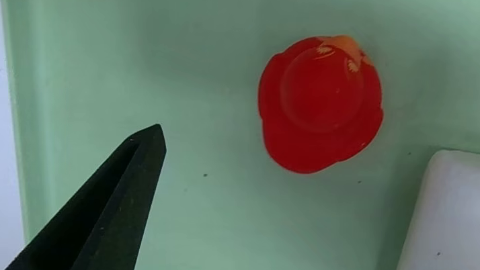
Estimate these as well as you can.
Input: Suppose the red toy duck gets bumped rightward in the photo. Does that move it toward the centre?
Output: No.
Input: Would it be wrong to say the red toy duck is in the right half of the picture?
Output: No.
